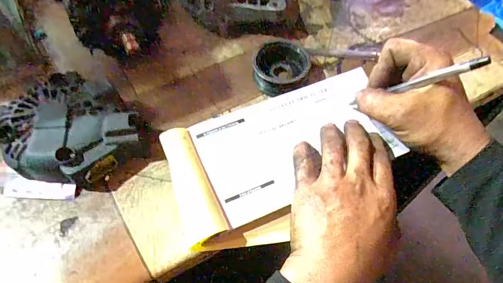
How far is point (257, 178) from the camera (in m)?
0.323
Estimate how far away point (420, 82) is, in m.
0.299
